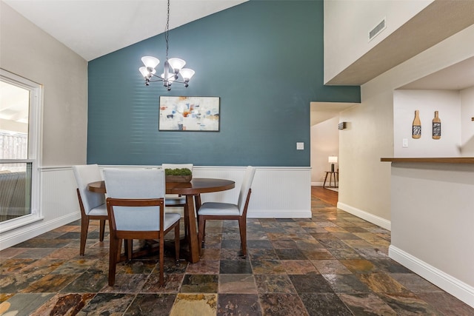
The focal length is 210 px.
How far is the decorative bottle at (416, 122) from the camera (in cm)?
288.7
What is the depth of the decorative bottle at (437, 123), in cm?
288.5
